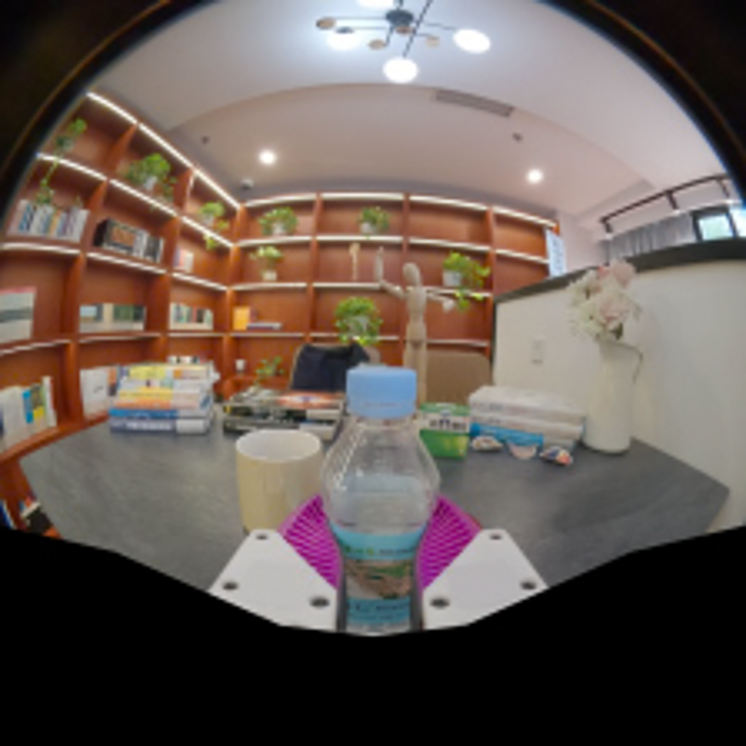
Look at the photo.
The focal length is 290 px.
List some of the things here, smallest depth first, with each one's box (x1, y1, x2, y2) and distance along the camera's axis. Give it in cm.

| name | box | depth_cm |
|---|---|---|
| cream mug | [236, 430, 323, 533] | 20.7 |
| white flower vase | [583, 340, 643, 453] | 39.5 |
| green box | [416, 403, 470, 460] | 43.2 |
| wooden mannequin figure | [373, 250, 456, 406] | 51.0 |
| chair | [426, 350, 493, 403] | 117.8 |
| green potted plant | [196, 203, 230, 250] | 185.7 |
| green potted plant | [260, 206, 296, 236] | 222.1 |
| green potted plant | [360, 206, 390, 236] | 223.9 |
| green potted plant | [333, 296, 383, 346] | 226.0 |
| green potted plant | [250, 246, 283, 283] | 231.7 |
| wooden bookshelf | [0, 97, 546, 516] | 232.4 |

